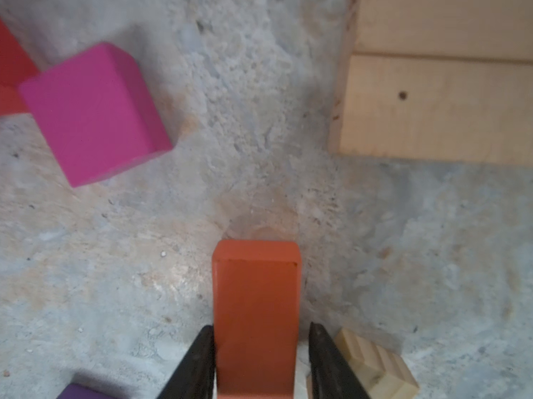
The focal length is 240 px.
Question: Which would survive longer if the image were gradually cropped from the left: the orange block at 256,268 or the magenta cube at 88,99?
Answer: the orange block

Question: If this photo were flipped top-to-bottom, would the magenta cube at 88,99 appear to the right or left of the orange block at 256,268?
Answer: left

Question: Which of the orange block at 256,268 or the magenta cube at 88,99 sits with a smaller gap to the image's lower border?
Answer: the orange block

